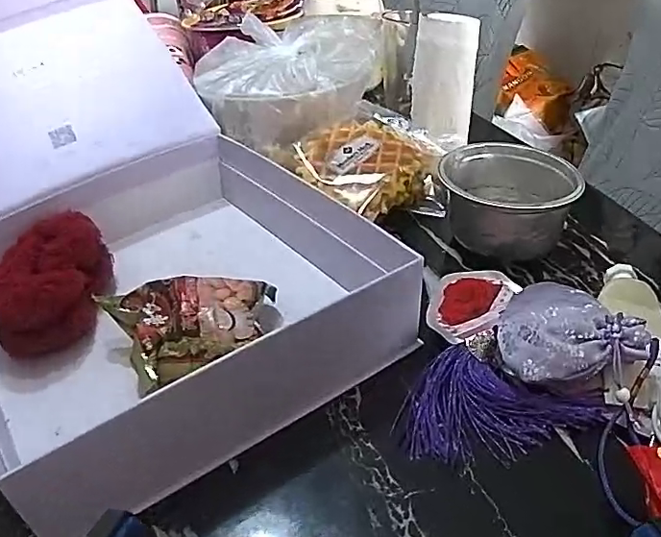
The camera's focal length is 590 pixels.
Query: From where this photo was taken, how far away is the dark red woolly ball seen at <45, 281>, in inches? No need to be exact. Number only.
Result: 12
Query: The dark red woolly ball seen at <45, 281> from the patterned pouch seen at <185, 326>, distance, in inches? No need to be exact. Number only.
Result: 4
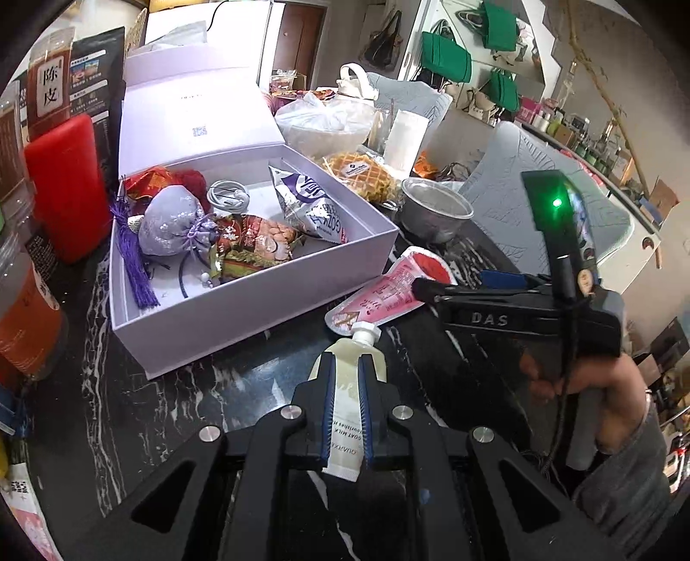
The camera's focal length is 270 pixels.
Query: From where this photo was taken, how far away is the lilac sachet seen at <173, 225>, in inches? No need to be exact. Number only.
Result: 7
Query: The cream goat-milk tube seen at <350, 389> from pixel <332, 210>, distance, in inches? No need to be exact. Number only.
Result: 6
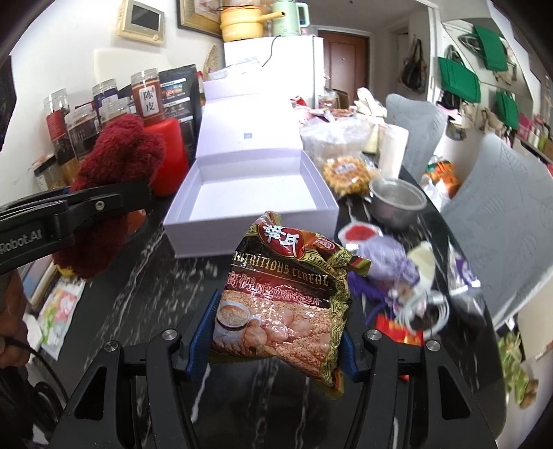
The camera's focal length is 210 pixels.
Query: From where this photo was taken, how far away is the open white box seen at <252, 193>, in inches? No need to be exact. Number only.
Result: 15
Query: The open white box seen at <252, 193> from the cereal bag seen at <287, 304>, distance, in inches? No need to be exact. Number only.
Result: 12
